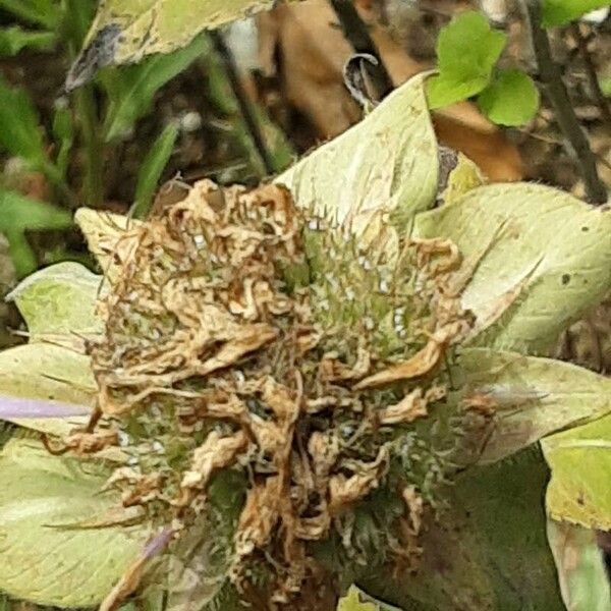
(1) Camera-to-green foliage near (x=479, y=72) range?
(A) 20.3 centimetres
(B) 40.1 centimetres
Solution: (A) 20.3 centimetres
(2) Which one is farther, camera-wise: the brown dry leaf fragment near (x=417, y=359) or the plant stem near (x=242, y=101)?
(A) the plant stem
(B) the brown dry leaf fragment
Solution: (A) the plant stem
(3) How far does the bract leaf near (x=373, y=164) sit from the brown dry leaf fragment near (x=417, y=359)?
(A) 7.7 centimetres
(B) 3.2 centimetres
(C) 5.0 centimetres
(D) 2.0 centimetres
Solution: (D) 2.0 centimetres
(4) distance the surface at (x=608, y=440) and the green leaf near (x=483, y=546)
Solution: 1.2 centimetres
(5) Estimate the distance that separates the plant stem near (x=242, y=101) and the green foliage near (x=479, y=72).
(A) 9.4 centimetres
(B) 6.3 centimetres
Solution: (B) 6.3 centimetres
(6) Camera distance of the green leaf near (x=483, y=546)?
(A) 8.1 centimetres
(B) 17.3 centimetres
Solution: (B) 17.3 centimetres
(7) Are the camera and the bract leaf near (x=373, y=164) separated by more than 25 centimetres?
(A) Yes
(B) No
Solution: (B) No
